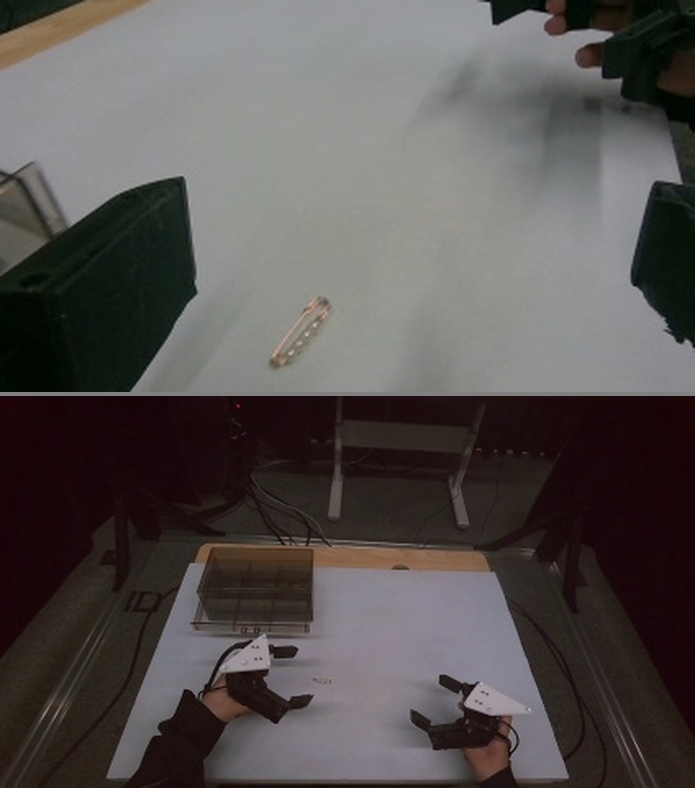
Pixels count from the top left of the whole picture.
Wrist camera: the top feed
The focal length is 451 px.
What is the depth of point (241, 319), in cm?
20.8
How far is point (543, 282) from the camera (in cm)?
23.4
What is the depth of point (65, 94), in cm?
33.3
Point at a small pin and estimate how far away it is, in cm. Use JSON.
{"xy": [301, 333], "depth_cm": 20.5}
